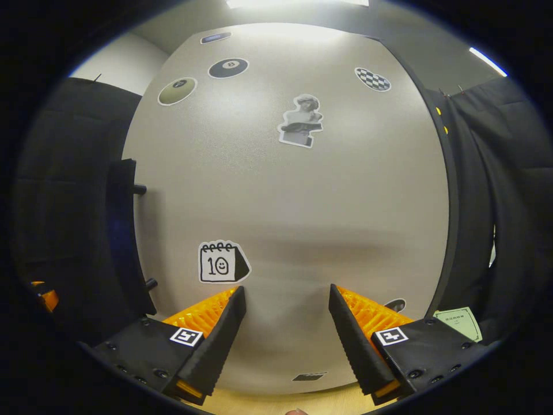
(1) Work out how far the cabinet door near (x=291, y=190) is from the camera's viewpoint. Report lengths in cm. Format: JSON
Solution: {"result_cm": 15.6}
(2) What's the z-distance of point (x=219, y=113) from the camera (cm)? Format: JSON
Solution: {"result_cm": 15.8}
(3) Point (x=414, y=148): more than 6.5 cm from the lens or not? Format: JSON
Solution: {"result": true}
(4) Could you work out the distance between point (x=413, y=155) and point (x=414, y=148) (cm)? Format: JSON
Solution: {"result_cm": 1.2}
